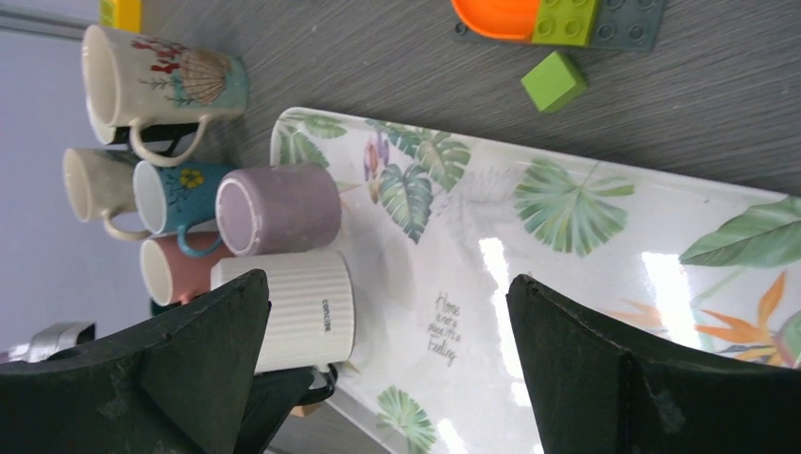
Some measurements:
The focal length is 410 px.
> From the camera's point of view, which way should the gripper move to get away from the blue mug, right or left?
right
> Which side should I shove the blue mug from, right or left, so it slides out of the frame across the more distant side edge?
left
